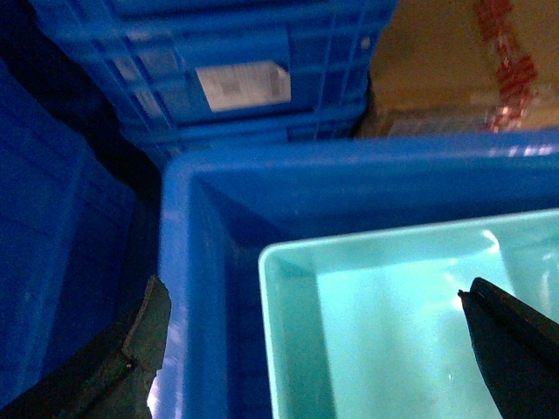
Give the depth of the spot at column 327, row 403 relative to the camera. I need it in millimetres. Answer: The depth is 322 millimeters.
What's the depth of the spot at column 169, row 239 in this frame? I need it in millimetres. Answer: 208 millimeters or so.
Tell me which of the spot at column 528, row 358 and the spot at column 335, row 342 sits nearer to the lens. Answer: It's the spot at column 528, row 358.
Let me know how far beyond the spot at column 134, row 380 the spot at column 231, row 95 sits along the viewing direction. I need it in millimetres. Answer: by 321 millimeters
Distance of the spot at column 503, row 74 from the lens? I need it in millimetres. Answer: Close to 453 millimeters.
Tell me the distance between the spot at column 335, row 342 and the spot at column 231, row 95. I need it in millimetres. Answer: Straight line: 287 millimeters.
